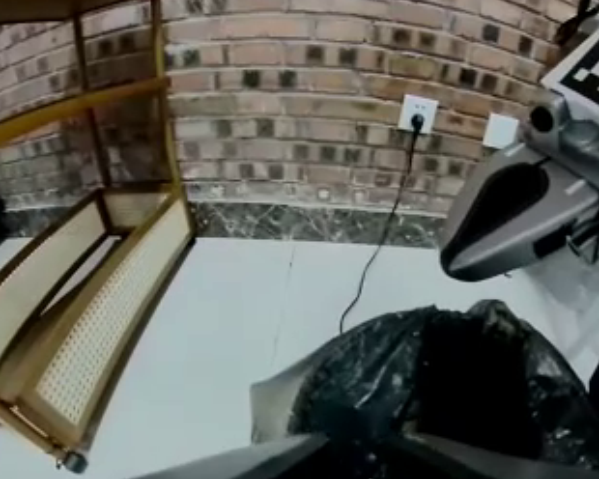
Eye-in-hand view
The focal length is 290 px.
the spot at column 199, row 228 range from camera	92 centimetres
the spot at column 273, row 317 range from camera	63 centimetres
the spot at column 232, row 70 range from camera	70 centimetres
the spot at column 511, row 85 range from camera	62 centimetres
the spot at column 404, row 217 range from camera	84 centimetres
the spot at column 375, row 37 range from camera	63 centimetres
